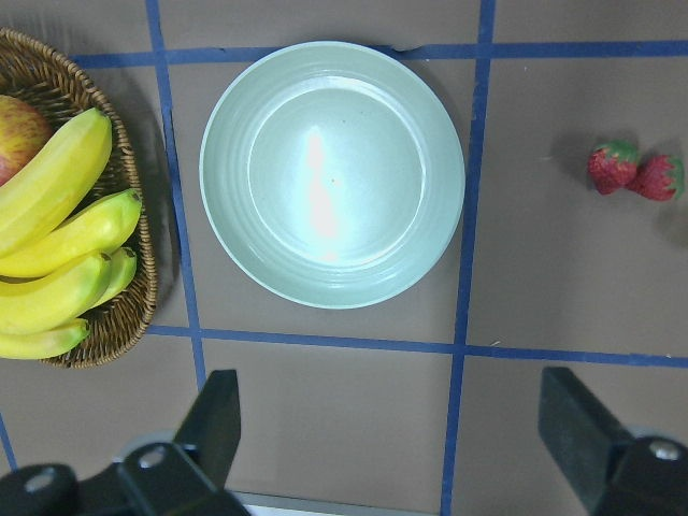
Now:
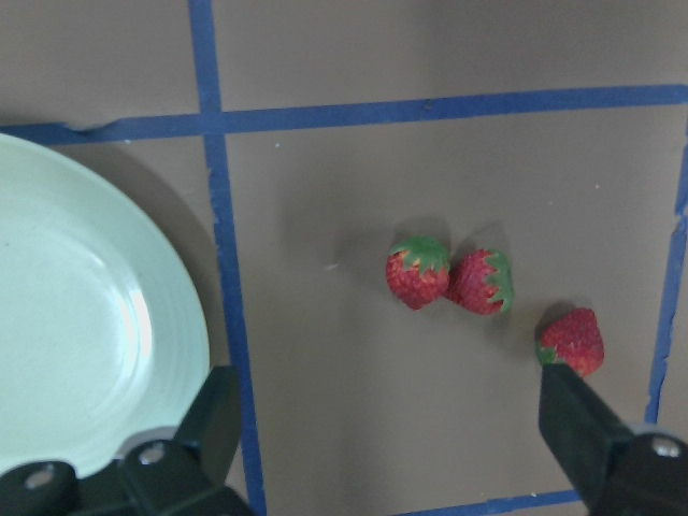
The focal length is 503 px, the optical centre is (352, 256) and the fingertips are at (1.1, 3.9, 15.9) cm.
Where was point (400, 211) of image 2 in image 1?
[604, 122]
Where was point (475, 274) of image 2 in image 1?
[657, 169]
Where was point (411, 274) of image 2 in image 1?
[610, 163]
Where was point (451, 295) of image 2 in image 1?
[635, 184]
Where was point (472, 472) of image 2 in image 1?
[623, 329]
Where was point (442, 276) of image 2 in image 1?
[633, 167]
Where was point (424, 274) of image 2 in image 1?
[620, 164]
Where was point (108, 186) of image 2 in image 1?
[422, 84]
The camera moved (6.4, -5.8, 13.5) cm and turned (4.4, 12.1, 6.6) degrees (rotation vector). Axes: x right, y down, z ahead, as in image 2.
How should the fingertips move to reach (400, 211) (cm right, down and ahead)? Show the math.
Same point in image 1: (604, 122)
Lens distortion: small
Corrected for the turn = (604, 122) rotated by (-4.4, -12.1, -6.6) degrees = (466, 151)
Shift in x = 466 - 400 = 66 px
Pixels from centre = 466 - 352 = 114 px
Depth = (focal length × move right - pixels from centre × move ahead) / shift = (503 × 6.4 - 114 × 13.5) / 66 = (3219.2 - 1539) / 66 = 1680.2 / 66 = 25.5 cm
Right of the camera = (x - centre x) × depth / focal length = (400 - 352) × 25.5 / 503 = 2.4 cm
Down from the camera = (y - centre y) × depth / focal length = (211 - 256) × 25.5 / 503 = -2.3 cm
Offset = (right, down, depth) - fingertips = (2.4, -2.3, 25.5) - (1.1, 3.9, 15.9) = (1.3, -6.2, 9.6) cm
Between the fingers? no
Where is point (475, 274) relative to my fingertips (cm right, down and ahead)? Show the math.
Same point in image 1: (657, 169)
Lens distortion: small
Corrected for the turn = (657, 169) rotated by (-4.4, -12.1, -6.6) degrees = (516, 189)
Shift in y = 189 - 274 = -85 px
Pixels from centre = 189 - 256 = -67 px
Depth = (focal length × move down - pixels from centre × move ahead) / shift = (503 × (-5.8) - (-67) × 13.5) / (-85) = (-2917.4 - (-904.5)) / (-85) = -2012.9 / (-85) = 23.7 cm
Right of the camera = (x - centre x) × depth / focal length = (475 - 352) × 23.7 / 503 = 5.8 cm
Down from the camera = (y - centre y) × depth / focal length = (274 - 256) × 23.7 / 503 = 0.8 cm
Offset = (right, down, depth) - fingertips = (5.8, 0.8, 23.7) - (1.1, 3.9, 15.9) = (4.7, -3.1, 7.8) cm
Between the fingers? no
